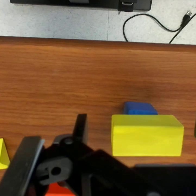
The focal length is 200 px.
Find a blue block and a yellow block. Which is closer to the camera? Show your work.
Blue block: at (140, 108), depth: about 20.4 cm
Yellow block: at (146, 140), depth: about 15.6 cm
Comparison: 15.6 < 20.4
Closer to the camera: yellow block
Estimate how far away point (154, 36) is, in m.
0.91
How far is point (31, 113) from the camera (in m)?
0.23
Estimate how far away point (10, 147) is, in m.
0.24
